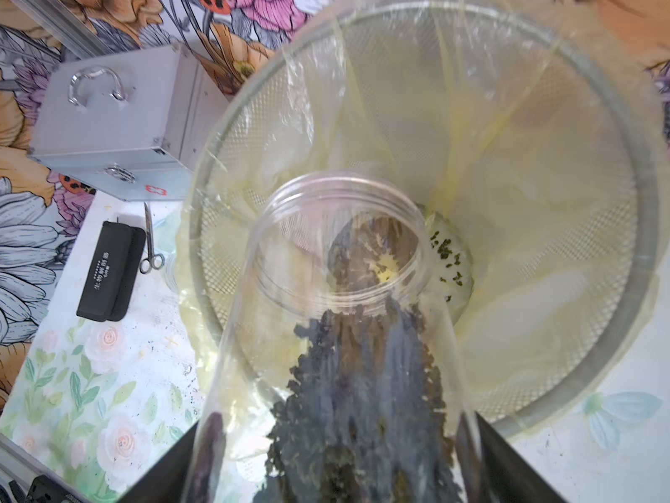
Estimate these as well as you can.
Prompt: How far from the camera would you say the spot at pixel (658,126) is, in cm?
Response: Looks like 14.1 centimeters.

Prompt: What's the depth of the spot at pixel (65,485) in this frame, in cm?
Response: About 47.5 centimeters.

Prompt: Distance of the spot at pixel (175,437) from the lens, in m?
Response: The spot at pixel (175,437) sits about 0.450 meters away.

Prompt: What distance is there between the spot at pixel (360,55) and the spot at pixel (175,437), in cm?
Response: 55.4 centimeters or so.

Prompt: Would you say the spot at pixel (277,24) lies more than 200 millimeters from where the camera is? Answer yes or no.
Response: Yes

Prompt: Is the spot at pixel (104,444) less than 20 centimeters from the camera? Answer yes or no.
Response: No

